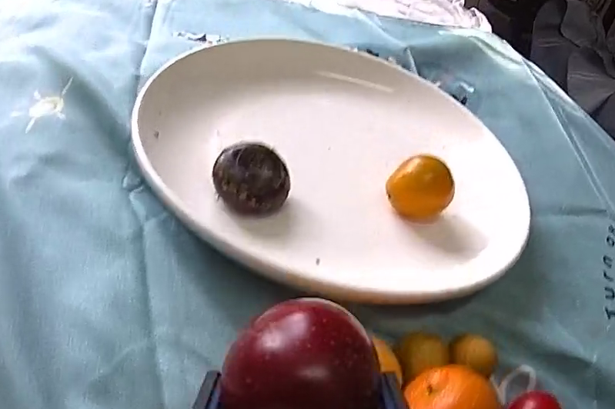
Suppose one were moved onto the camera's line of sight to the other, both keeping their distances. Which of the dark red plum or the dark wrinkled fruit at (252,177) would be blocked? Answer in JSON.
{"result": "the dark wrinkled fruit"}
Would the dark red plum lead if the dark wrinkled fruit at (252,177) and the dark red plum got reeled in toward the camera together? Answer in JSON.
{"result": "yes"}
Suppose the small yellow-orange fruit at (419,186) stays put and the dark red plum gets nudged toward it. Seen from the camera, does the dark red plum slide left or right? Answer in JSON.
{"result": "right"}
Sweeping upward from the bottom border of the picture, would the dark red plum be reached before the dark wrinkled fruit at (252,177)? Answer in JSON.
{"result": "yes"}
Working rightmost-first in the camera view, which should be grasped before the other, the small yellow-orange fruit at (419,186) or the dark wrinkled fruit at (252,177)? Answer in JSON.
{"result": "the small yellow-orange fruit"}
